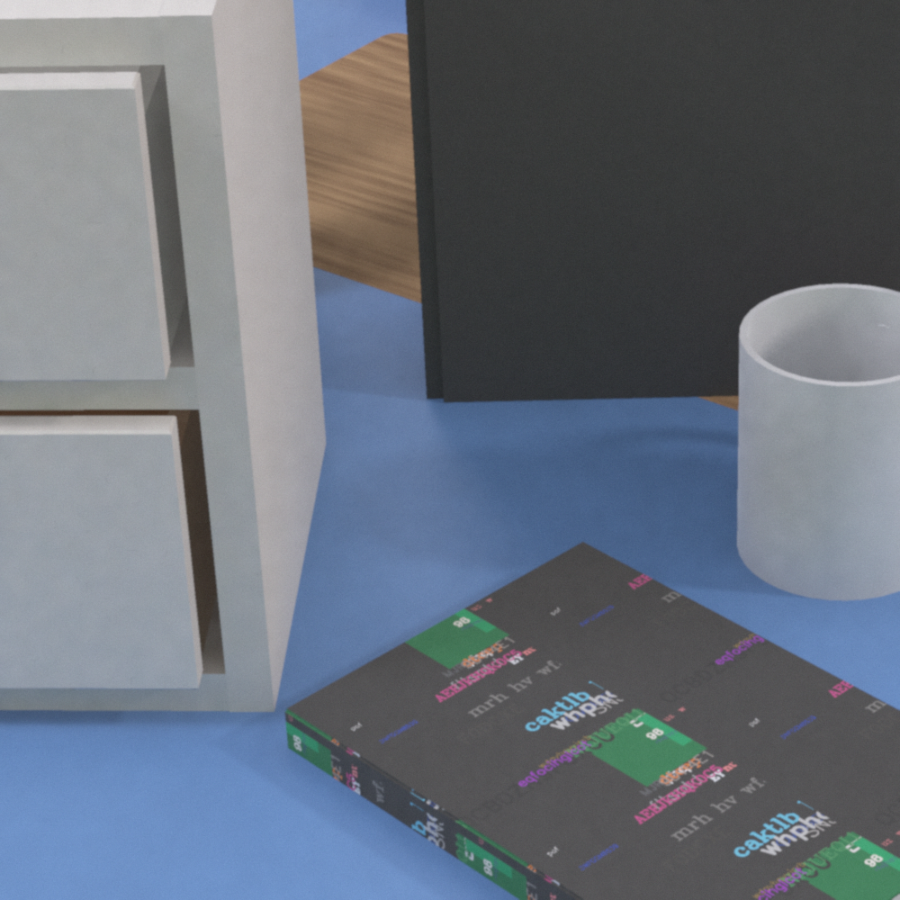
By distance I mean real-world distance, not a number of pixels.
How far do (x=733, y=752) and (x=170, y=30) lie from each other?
0.32 m

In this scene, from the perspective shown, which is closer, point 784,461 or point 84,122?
point 84,122

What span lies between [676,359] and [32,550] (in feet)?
1.12

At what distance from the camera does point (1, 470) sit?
3.433ft

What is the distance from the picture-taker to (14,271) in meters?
1.00

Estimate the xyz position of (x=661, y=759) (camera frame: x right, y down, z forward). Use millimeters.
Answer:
(75, 110, 1045)

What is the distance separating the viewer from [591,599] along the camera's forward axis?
1.13m

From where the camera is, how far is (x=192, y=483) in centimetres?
109.0

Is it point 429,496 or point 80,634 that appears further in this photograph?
point 429,496

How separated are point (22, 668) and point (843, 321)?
35.5 centimetres

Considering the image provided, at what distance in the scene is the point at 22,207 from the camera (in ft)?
3.25

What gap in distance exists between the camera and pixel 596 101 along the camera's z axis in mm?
1222

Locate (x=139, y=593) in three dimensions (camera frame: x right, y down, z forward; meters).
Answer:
(-0.113, 0.052, 1.071)

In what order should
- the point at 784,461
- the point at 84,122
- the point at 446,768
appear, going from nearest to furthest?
the point at 84,122
the point at 446,768
the point at 784,461

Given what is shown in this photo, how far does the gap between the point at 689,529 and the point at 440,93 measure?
0.685ft

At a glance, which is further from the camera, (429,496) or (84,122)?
(429,496)

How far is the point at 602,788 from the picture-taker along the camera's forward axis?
3.387 feet

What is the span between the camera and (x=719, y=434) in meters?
1.27

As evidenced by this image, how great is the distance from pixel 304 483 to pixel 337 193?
315 millimetres

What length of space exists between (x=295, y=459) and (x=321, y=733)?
5.70 inches

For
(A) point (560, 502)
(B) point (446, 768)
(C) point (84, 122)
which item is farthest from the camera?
(A) point (560, 502)

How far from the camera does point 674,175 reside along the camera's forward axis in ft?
4.07

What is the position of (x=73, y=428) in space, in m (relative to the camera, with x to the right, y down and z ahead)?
(-0.133, -0.007, 1.038)
